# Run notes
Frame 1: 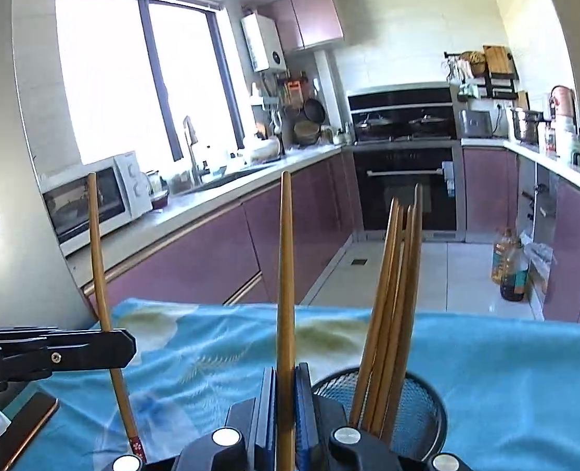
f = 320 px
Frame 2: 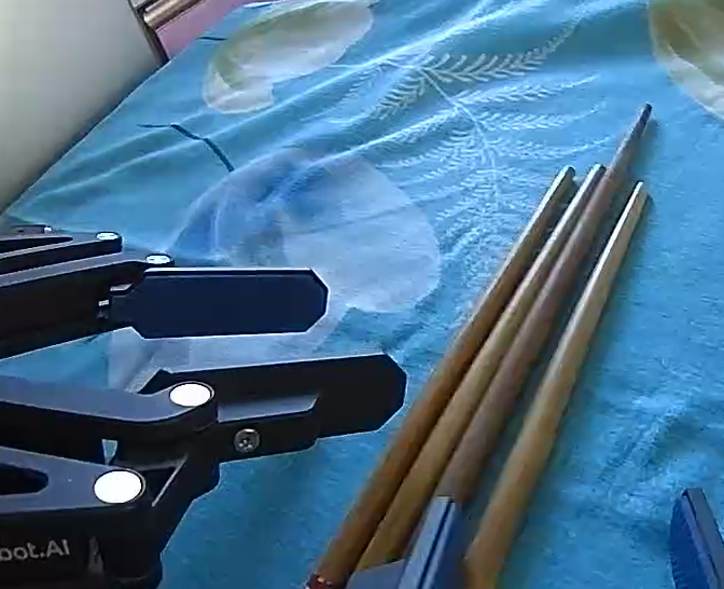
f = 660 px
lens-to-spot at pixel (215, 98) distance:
0.40 meters
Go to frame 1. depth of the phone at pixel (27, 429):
0.26 meters
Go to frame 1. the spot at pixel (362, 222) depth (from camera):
2.55 meters
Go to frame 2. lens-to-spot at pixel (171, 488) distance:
0.10 meters
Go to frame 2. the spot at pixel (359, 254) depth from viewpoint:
0.22 meters
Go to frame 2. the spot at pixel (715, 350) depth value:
0.14 meters
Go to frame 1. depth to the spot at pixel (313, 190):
1.96 meters
